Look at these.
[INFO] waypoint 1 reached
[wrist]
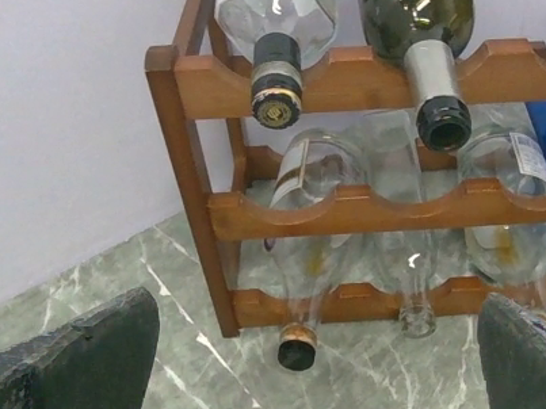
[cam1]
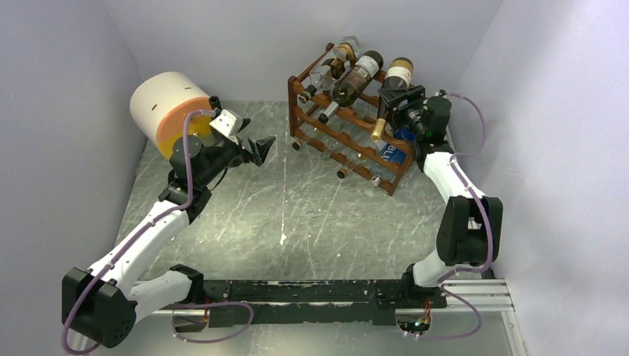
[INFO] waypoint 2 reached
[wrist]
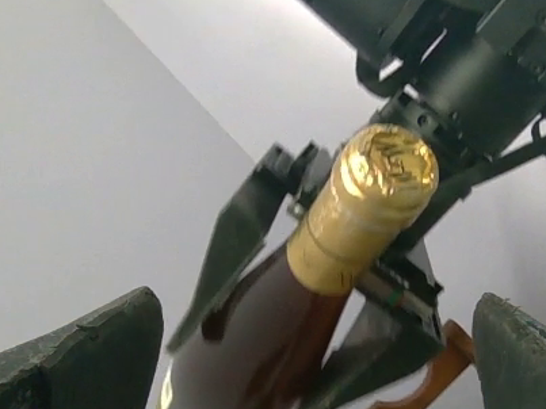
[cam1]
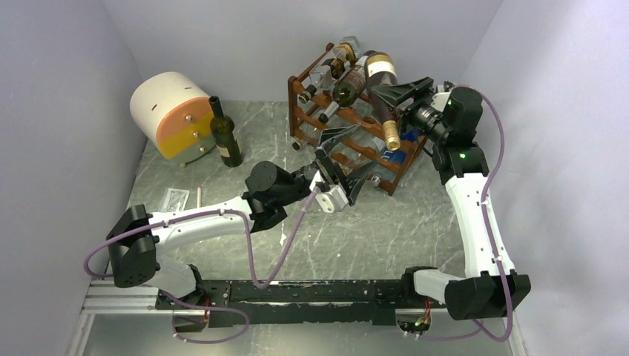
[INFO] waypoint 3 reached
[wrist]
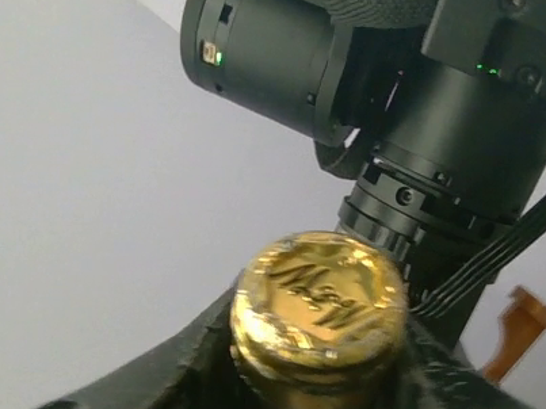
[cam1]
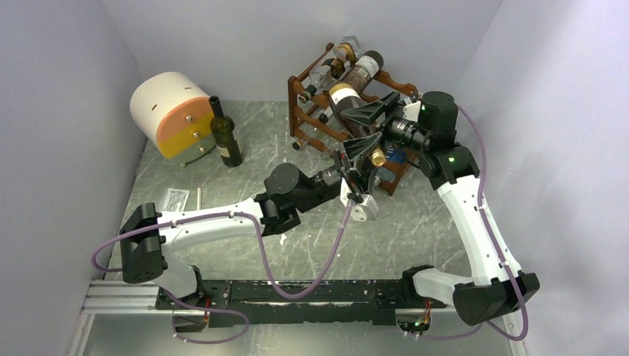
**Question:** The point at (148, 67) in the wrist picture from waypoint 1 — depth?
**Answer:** 353 mm

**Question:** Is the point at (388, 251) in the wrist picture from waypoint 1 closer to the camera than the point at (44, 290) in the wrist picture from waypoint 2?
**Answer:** yes

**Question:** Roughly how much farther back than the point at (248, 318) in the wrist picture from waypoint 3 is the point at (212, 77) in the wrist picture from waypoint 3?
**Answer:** 110 mm

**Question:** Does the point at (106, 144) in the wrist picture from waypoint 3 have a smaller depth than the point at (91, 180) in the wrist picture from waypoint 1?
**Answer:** no

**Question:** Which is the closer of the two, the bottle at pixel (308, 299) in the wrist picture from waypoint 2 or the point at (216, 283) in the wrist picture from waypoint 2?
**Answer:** the bottle at pixel (308, 299) in the wrist picture from waypoint 2

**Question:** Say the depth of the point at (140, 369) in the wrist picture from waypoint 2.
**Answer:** 135 mm

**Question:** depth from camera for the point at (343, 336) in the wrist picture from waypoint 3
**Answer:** 92 mm

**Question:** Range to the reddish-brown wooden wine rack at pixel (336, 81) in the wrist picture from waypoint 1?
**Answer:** 357 mm

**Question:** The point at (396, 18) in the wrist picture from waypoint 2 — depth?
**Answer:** 244 mm

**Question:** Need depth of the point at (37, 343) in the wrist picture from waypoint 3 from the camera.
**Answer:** 665 mm

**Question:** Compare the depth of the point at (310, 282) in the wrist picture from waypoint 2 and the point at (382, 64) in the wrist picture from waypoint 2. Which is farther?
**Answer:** the point at (382, 64) in the wrist picture from waypoint 2

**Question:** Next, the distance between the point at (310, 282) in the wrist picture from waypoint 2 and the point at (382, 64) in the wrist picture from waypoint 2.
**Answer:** 111 mm

